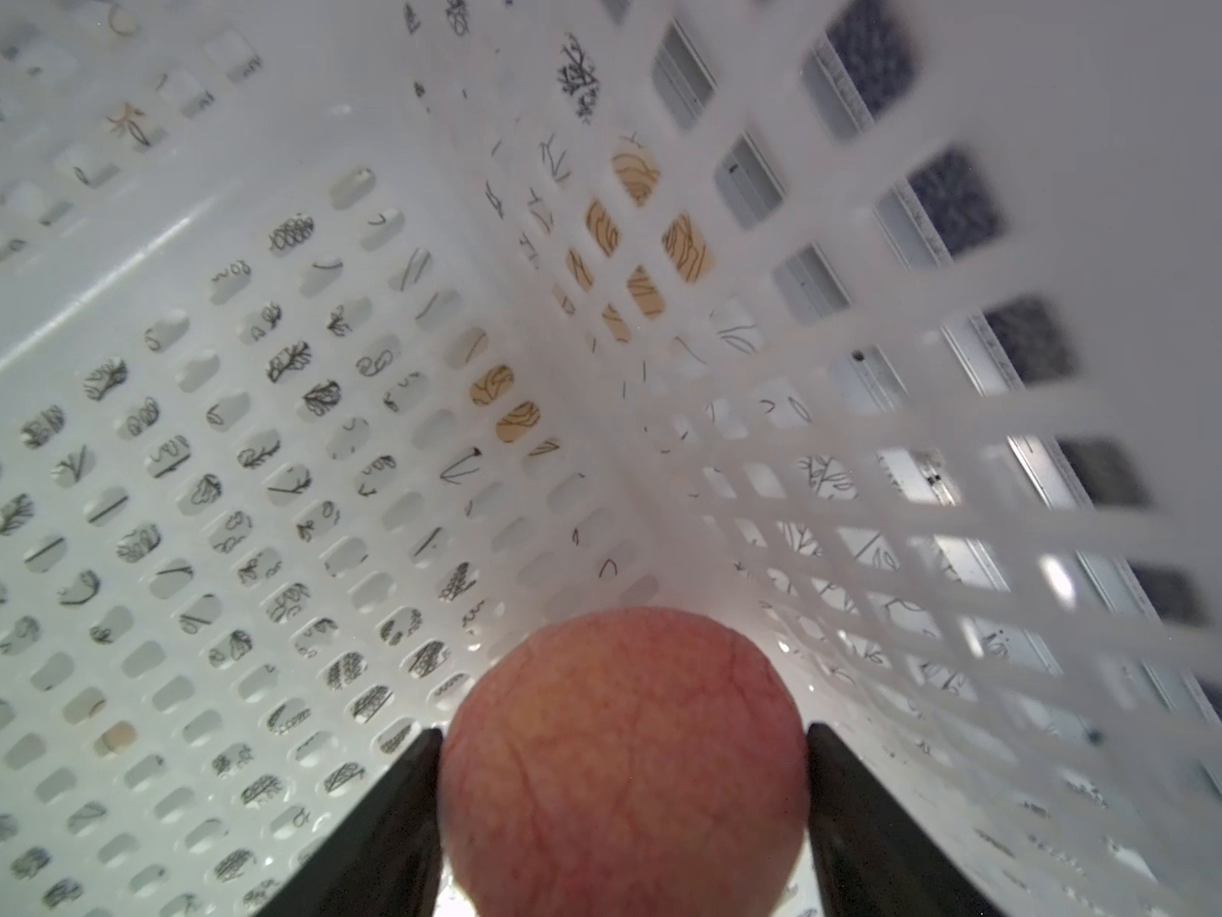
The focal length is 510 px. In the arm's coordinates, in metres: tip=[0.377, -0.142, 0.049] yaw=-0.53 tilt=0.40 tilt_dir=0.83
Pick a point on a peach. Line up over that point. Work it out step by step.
Peach: at (625, 778)
Going straight down, the gripper lands at: (621, 755)
Error right in the picture: about -0.001 m
Error up in the picture: about 0.009 m, ignoring height (the point only appears below the landing spot because of the viewpoint)
Picture right, in the arm's axes = (cos(yaw), sin(yaw)) = (cos(-0.53), sin(-0.53)) = (0.863, -0.506)
Picture up, in the arm's axes = (-sin(yaw), cos(yaw)) = (0.506, 0.863)
Move = error right * picture right + error up * picture up = -0.001 * (0.863, -0.506) + 0.009 * (0.506, 0.863) = (0.004, 0.008) m
Target = tip + move = (0.377, -0.142) + (0.004, 0.008) = (0.381, -0.134) m
Length of the move = sqrt(0.004^2 + 0.008^2) = 0.009 m
Already lined up (within 0.02 m)? 0.009 < 0.02, so yes
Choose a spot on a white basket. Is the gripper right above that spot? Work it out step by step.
White basket: at (196, 398)
Going straight down, the gripper lands at: (621, 755)
Error right in the picture: about -0.089 m
Error up in the picture: about 0.061 m
Picture right, in the arm's axes = (cos(yaw), sin(yaw)) = (cos(-0.53), sin(-0.53)) = (0.863, -0.506)
Picture up, in the arm's axes = (-sin(yaw), cos(yaw)) = (0.506, 0.863)
Move = error right * picture right + error up * picture up = -0.089 * (0.863, -0.506) + 0.061 * (0.506, 0.863) = (-0.046, 0.098) m
Target = tip + move = (0.377, -0.142) + (-0.046, 0.098) = (0.331, -0.044) m
Length of the move = sqrt((-0.046)^2 + 0.098^2) = 0.108 m
Lined up (within 0.02 m)? 0.108 >= 0.02, so no
